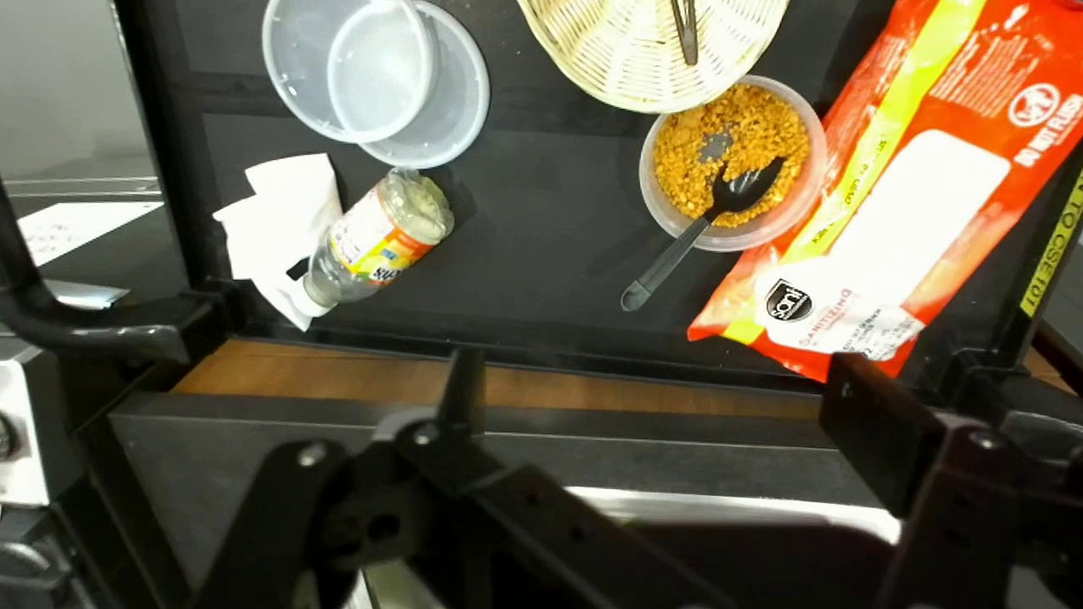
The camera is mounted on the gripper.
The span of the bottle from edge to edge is 2.3 inches.
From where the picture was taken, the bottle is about 17.1 inches away.
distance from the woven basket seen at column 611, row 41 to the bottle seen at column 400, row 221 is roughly 7.2 inches
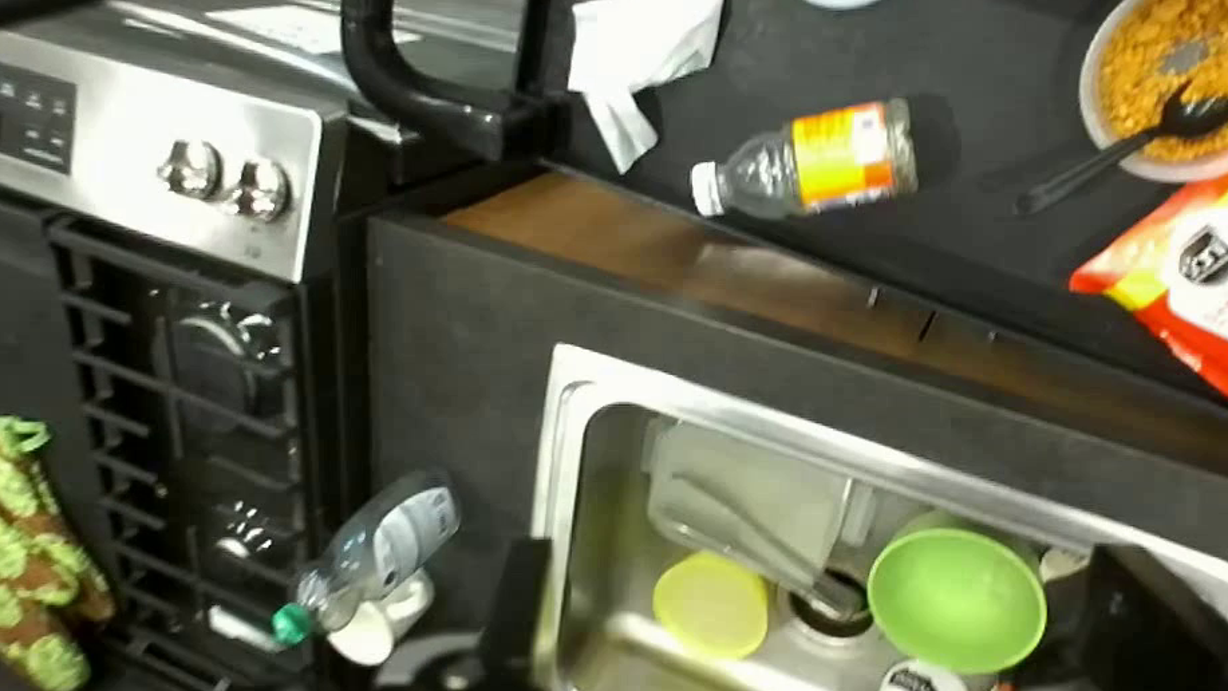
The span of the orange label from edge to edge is 2.4 inches.
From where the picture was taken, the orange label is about 25.7 inches away.
